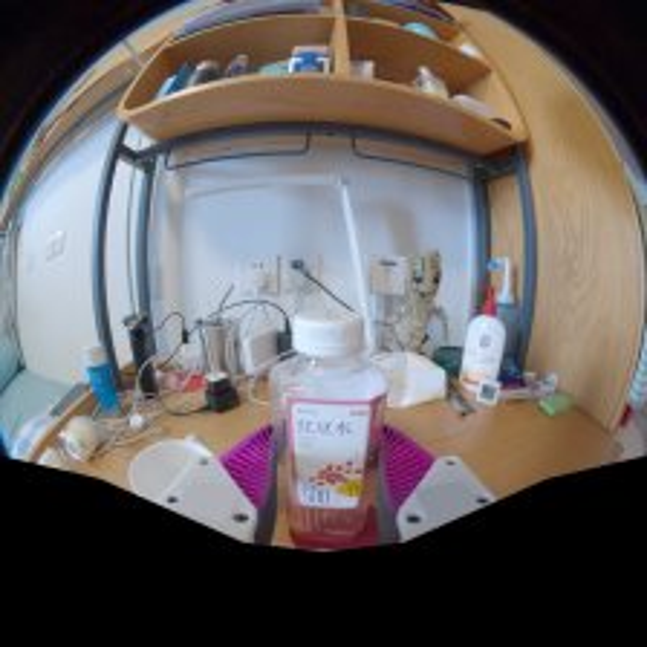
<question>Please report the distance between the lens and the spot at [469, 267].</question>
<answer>roughly 655 millimetres</answer>
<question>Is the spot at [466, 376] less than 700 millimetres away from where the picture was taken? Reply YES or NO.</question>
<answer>YES</answer>
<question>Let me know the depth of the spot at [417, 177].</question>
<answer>roughly 582 millimetres</answer>
